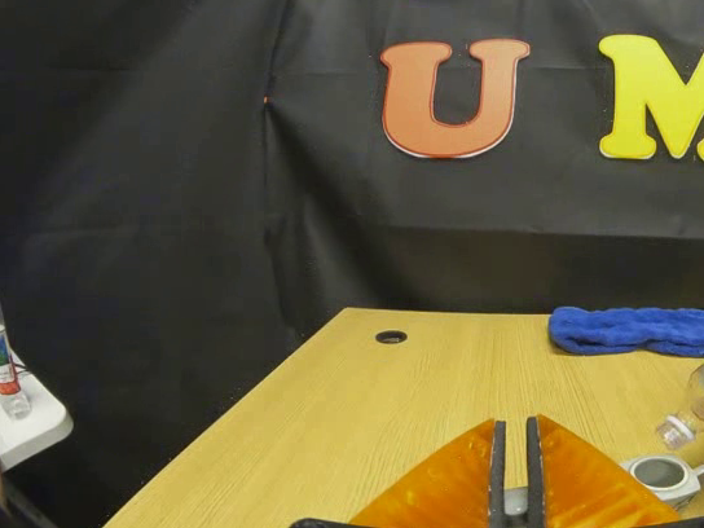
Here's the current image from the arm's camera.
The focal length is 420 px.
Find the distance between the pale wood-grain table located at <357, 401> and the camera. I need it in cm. about 49.5 centimeters
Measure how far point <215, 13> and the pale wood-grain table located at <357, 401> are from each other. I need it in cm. about 89.4 centimeters
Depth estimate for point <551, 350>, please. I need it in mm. about 583 millimeters
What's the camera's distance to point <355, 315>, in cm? about 84.5 centimeters
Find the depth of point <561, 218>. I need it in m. about 0.692 meters
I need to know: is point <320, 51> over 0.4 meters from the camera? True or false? true
